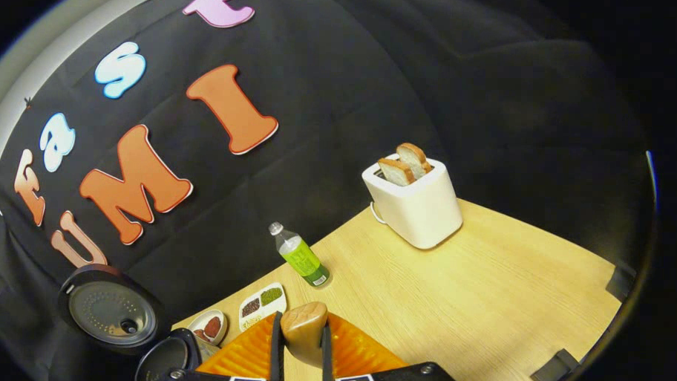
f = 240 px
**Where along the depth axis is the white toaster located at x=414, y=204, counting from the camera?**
approximately 15.8 inches

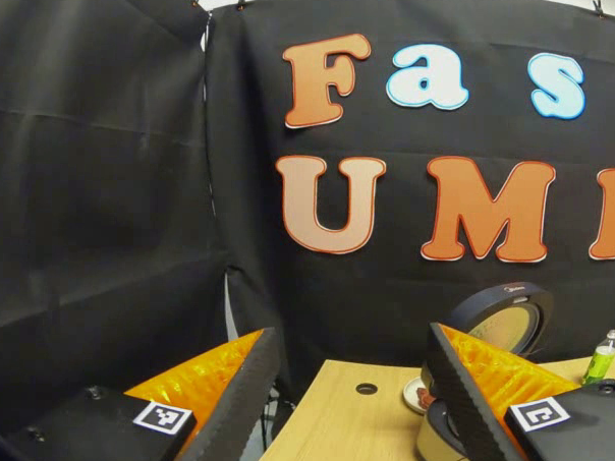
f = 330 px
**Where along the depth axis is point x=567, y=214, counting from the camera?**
approximately 27.6 inches

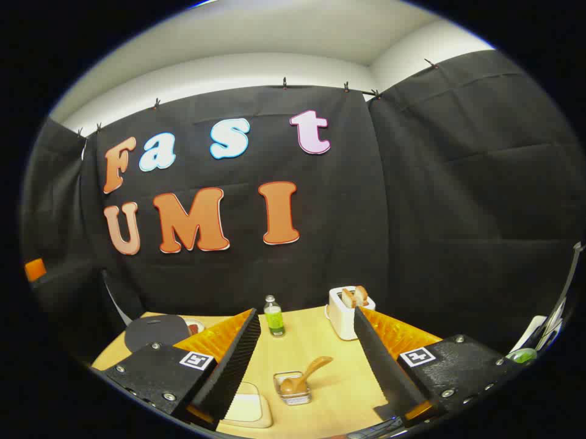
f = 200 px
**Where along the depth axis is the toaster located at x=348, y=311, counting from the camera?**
approximately 20.6 inches

